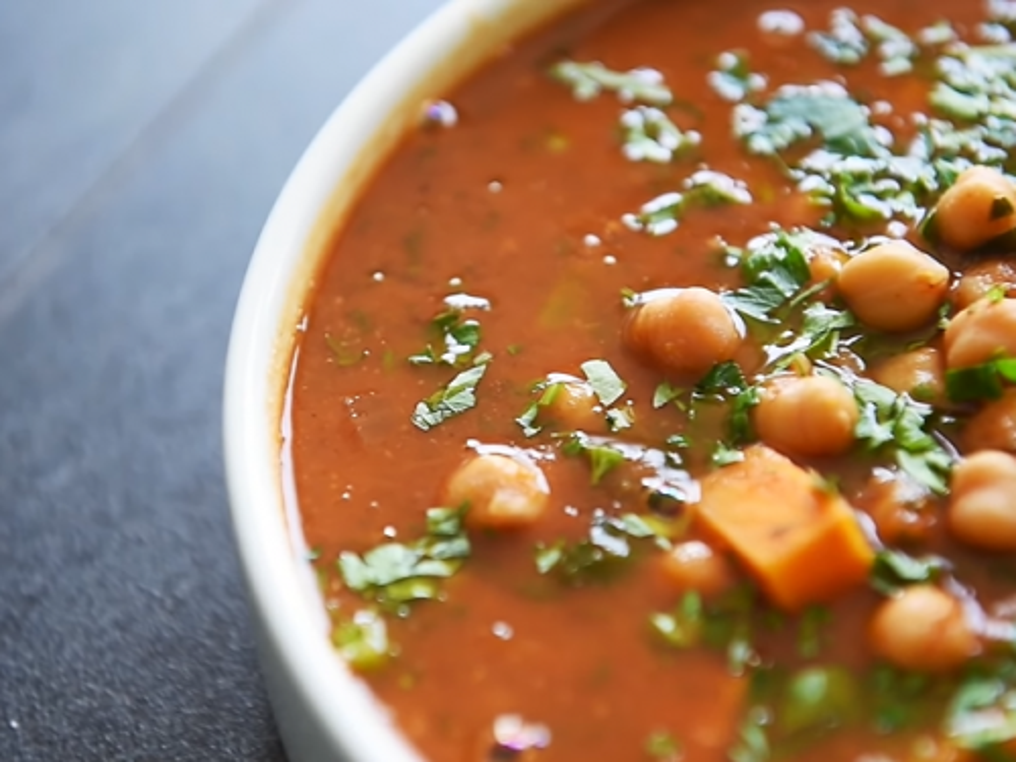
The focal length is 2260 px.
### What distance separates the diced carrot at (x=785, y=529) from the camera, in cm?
21.2 cm

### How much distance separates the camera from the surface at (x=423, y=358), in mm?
235 mm

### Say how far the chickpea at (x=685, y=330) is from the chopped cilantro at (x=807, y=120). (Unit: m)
0.044 m

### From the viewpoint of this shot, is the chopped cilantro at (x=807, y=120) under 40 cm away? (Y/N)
Y

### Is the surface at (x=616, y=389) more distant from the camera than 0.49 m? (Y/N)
N

